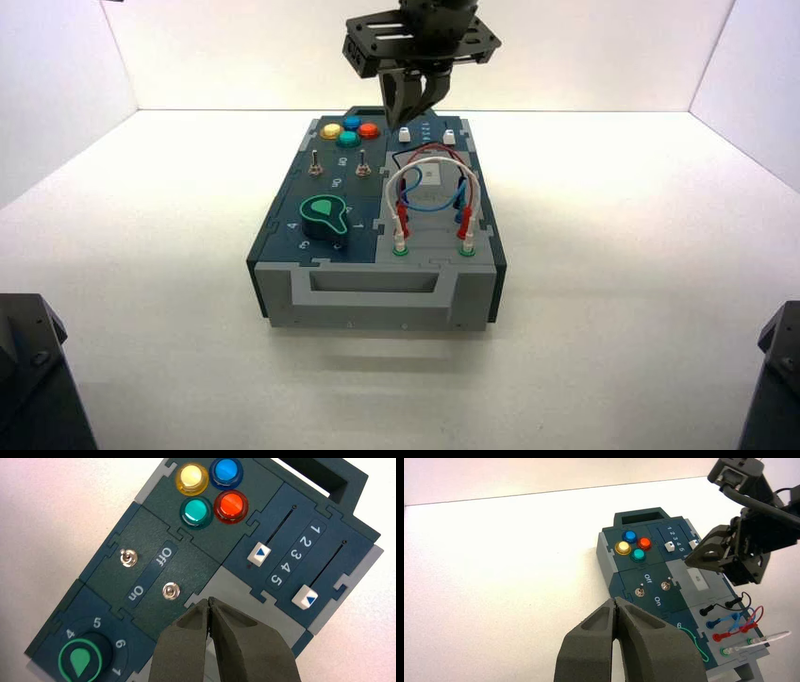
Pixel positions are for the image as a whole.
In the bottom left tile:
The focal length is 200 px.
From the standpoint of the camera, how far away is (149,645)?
0.640 ft

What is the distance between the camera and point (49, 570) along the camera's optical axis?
300 millimetres

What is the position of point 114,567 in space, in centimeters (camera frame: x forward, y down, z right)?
(19.9, -0.1, -8.3)

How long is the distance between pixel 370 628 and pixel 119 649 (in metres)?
0.31

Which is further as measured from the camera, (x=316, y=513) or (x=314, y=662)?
(x=314, y=662)

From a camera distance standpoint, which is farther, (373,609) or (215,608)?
(373,609)

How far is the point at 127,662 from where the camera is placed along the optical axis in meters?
0.20

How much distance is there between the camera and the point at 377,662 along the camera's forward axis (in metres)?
0.26

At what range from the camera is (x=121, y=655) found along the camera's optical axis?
0.20 m

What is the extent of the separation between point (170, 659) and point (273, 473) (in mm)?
189

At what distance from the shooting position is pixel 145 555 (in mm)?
197

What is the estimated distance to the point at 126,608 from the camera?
19.8 cm

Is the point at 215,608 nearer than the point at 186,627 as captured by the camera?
No

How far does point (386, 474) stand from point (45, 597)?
509 millimetres

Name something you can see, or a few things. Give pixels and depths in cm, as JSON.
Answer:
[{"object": "coloured buttons", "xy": [230, 506], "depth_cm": 18.2}]

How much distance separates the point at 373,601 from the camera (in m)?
0.26

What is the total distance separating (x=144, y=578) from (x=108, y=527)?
14.4cm

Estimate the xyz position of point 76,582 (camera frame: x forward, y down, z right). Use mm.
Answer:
(203, 14, -124)
